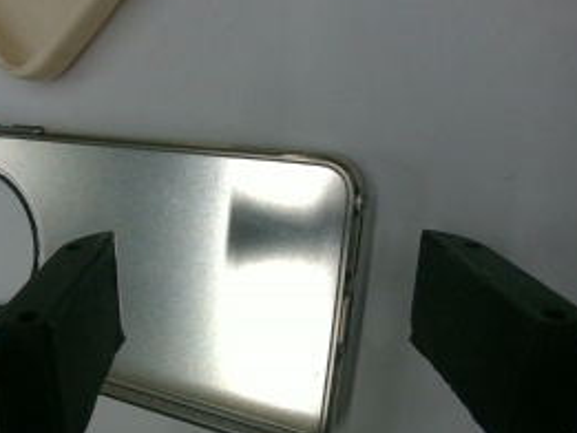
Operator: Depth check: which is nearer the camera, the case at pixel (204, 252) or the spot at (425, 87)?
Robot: the spot at (425, 87)
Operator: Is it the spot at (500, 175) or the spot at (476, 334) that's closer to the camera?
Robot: the spot at (476, 334)
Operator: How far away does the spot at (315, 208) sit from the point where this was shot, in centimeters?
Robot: approximately 12.9 cm
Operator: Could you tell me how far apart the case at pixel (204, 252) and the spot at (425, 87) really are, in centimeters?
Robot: approximately 7.4 cm
